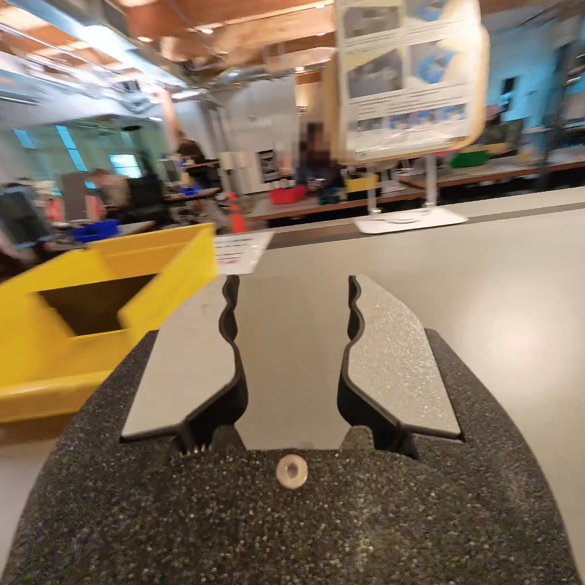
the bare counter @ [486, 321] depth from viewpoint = 11.0 inches
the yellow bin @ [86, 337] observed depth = 14.5 inches
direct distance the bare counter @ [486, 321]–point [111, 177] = 156.9 inches
